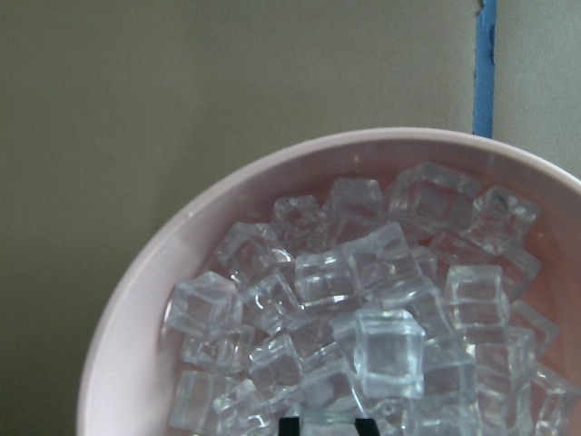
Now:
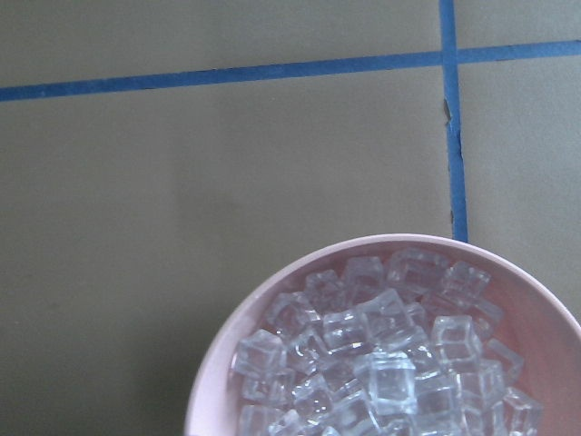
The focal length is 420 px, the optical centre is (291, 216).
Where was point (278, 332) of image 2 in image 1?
[232, 277]
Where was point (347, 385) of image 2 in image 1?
[322, 351]
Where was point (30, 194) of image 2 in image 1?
out of view
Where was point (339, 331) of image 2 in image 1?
[317, 279]
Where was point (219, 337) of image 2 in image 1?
[130, 275]
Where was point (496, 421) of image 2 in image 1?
[519, 408]
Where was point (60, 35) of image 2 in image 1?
out of view
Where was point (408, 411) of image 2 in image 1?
[409, 392]
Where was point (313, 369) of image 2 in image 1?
[278, 327]
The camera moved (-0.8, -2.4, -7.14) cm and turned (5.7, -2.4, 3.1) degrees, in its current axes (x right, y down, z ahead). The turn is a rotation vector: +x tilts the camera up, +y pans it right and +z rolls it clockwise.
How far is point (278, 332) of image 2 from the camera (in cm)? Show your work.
Same point in image 1: (232, 277)
Lens distortion: small
Corrected for the turn = (232, 277) rotated by (-5.7, 2.4, -3.1) degrees = (253, 323)
Parallax in x = 253 - 278 = -25 px
Pixels from centre = 253 - 291 = -38 px
Depth = (focal length * move right - pixels from centre * move ahead) / parallax = (420 * (-0.8) - (-38) * (-7.14)) / (-25) = (-336 - 271.32) / (-25) = -607.32 / (-25) = 24.3 cm
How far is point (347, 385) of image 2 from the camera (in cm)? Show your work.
Same point in image 1: (322, 351)
Lens distortion: small
Corrected for the turn = (322, 351) rotated by (-5.7, 2.4, -3.1) degrees = (350, 397)
Parallax in y = 397 - 385 = 12 px
Pixels from centre = 397 - 216 = 181 px
Depth = (focal length * move down - pixels from centre * move ahead) / parallax = (420 * (-2.4) - 181 * (-7.14)) / 12 = (-1008 - (-1292.34)) / 12 = 284.34 / 12 = 23.7 cm
